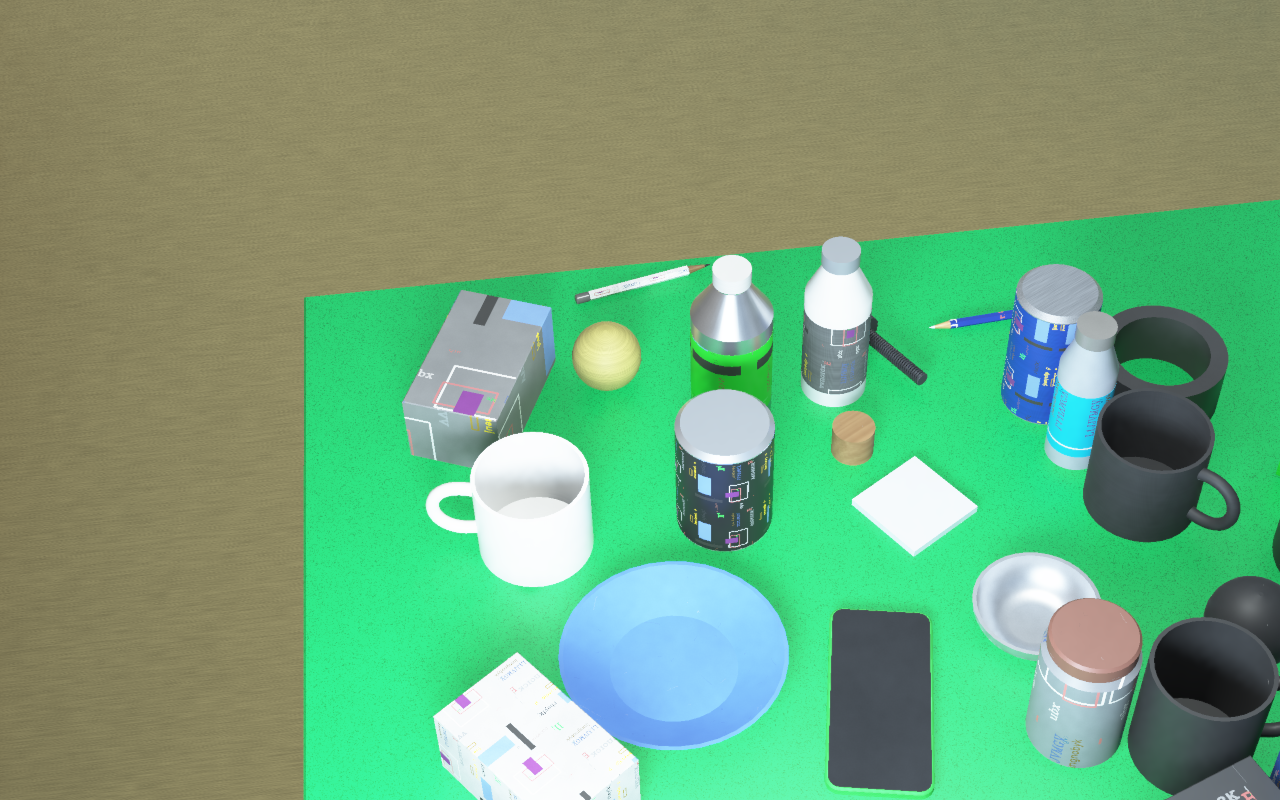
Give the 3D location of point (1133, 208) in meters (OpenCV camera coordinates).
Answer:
(0.668, -0.259, 2.674)

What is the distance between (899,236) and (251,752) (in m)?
1.105

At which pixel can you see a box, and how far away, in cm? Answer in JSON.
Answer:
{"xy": [479, 377], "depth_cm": 155.3}

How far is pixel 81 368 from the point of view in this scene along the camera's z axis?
8.283 feet

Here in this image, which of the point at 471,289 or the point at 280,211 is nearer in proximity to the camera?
the point at 471,289

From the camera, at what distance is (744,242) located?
265.0 cm

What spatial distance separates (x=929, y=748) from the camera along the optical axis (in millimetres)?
1374

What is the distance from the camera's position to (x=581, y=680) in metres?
1.412

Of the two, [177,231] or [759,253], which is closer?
[759,253]

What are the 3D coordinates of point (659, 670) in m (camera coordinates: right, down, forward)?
(0.014, 0.196, 1.431)

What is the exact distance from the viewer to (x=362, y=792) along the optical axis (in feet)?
4.505

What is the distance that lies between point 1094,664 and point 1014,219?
1.455m

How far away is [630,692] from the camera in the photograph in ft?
4.654

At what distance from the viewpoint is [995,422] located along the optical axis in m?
1.591

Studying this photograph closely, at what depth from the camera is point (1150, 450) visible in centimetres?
154.8

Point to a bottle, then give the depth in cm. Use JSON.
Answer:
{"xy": [732, 333], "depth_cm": 151.0}

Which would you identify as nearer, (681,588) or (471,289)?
(681,588)

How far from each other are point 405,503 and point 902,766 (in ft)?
1.458

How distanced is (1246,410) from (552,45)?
1594mm
